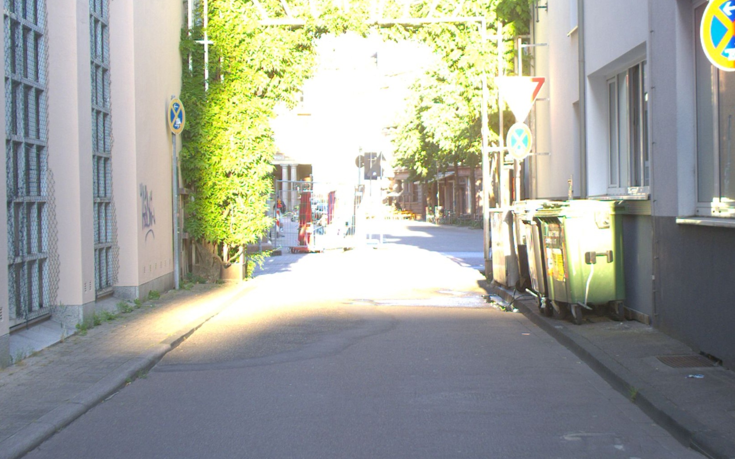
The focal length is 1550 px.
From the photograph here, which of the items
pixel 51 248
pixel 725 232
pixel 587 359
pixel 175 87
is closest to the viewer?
pixel 725 232

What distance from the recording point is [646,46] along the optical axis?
16.8 metres

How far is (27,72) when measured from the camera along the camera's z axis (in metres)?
15.7

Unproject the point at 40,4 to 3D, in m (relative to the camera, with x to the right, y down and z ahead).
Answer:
(-3.44, -2.35, 16.25)

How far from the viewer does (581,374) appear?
13.5m

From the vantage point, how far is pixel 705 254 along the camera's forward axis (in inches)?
537

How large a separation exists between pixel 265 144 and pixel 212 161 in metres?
0.99

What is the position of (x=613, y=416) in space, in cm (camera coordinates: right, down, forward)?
(173, 131, 1093)

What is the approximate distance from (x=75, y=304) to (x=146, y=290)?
445 cm

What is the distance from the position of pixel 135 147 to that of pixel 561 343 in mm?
7603

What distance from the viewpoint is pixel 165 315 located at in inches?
770

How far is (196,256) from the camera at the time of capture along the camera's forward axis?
87.9 feet

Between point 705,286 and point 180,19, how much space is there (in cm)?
1370

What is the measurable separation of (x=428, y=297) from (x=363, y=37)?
17.5 ft

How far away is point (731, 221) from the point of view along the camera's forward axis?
43.3 feet

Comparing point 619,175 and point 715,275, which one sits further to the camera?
point 619,175

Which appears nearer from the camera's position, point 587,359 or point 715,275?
point 715,275

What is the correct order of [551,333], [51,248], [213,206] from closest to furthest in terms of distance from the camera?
[51,248]
[551,333]
[213,206]

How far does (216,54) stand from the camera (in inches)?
1087

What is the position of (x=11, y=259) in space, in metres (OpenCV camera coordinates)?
(-3.00, 0.26, 13.10)

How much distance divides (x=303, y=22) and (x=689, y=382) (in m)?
16.7

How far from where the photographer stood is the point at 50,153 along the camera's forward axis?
54.8ft

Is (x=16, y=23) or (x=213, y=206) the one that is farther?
(x=213, y=206)
